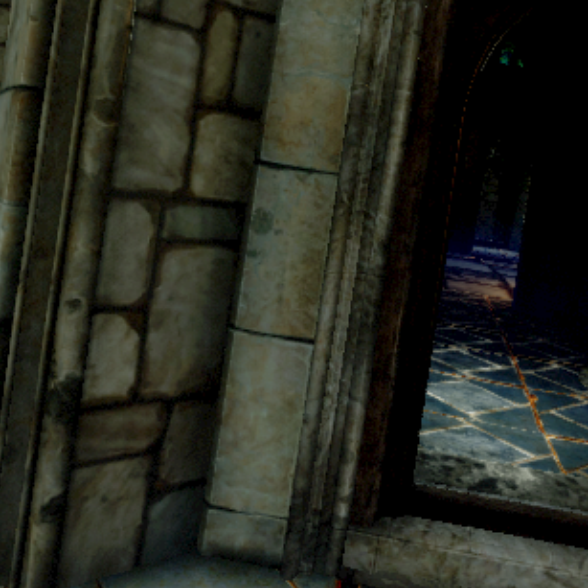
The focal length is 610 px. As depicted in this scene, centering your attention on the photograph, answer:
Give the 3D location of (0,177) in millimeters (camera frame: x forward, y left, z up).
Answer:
(2338, 1013, 437)

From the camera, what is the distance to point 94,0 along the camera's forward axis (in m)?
2.07

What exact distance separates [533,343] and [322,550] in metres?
5.26

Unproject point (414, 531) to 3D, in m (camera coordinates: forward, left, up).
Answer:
(2.60, -0.51, -0.94)

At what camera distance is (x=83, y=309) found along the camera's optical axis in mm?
2247

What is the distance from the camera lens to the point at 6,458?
2414 mm

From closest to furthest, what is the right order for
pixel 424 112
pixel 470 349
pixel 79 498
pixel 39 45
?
pixel 39 45 < pixel 424 112 < pixel 79 498 < pixel 470 349

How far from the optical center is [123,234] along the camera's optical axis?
2.30 metres

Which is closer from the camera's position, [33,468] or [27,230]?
[27,230]

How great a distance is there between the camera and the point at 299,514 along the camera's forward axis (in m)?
2.55

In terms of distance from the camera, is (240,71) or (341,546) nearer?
(240,71)

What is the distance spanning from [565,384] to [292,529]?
4099 millimetres

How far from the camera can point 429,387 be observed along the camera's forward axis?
5.18m

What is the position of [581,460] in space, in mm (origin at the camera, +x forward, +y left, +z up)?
(4020, -1928, -1094)

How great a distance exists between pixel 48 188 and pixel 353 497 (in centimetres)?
164

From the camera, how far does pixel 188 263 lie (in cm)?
244

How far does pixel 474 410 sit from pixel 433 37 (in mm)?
3258

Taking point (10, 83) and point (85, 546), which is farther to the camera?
point (85, 546)

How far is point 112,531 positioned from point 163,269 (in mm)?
986

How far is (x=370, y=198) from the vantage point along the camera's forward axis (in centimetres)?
239

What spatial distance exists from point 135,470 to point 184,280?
0.73 m

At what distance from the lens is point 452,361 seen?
20.0 ft

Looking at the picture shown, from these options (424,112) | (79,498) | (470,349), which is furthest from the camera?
(470,349)
